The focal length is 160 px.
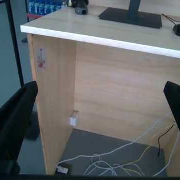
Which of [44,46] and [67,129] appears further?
[67,129]

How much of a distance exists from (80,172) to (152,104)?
641 millimetres

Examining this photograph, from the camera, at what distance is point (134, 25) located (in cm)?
56.5

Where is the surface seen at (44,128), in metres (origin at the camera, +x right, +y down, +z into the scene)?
(-0.215, 0.182, 0.753)

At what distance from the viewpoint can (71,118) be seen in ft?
3.76

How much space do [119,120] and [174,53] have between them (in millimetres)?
806

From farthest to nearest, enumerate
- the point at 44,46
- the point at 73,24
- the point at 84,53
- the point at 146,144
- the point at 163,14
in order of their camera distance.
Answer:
the point at 146,144 → the point at 84,53 → the point at 163,14 → the point at 44,46 → the point at 73,24

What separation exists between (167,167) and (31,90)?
124.5 cm

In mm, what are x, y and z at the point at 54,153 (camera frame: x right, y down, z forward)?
(-217, 381, 956)

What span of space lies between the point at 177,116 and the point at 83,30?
1.328 ft

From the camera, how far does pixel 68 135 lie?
1.18 metres

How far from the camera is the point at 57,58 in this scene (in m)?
0.69

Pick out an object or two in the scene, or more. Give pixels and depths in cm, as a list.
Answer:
- tabletop (130,37): 45.0 cm

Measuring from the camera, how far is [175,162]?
1.01 metres

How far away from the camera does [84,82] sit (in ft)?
3.40

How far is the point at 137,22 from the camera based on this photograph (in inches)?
22.39

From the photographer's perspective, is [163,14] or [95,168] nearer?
[163,14]

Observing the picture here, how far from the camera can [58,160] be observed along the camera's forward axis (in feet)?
3.47
